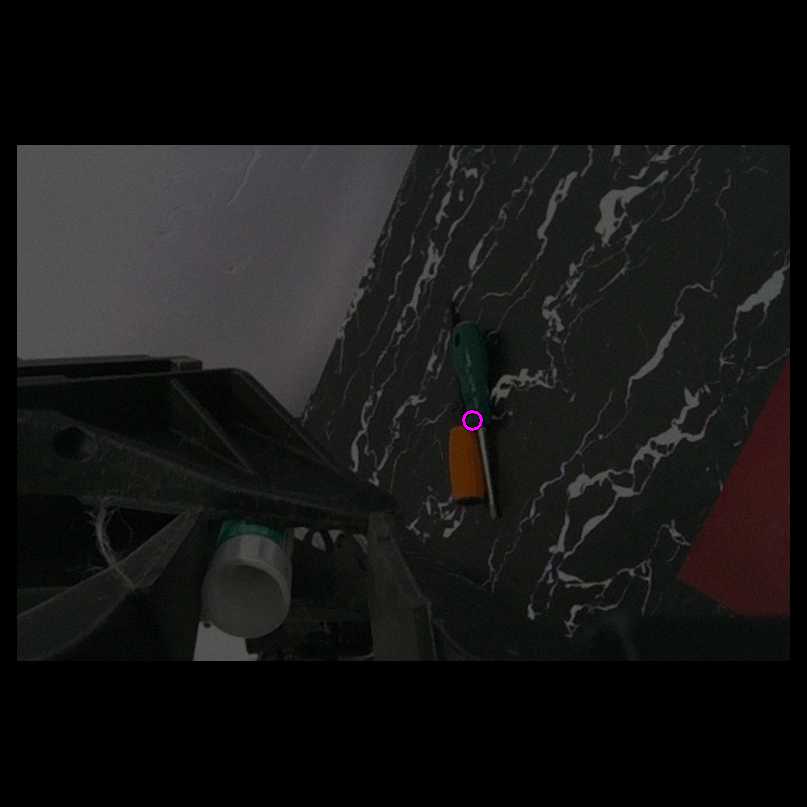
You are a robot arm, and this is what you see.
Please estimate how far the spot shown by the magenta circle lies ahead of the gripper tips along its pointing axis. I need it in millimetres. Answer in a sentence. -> Depth-wise, along the approach, the spot shown by the magenta circle lies in front of the fingers by 269 millimetres.
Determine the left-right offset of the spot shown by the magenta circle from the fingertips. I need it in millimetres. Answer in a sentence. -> The side-to-side move that centers the gripper on the spot shown by the magenta circle is 135 millimetres to the right.
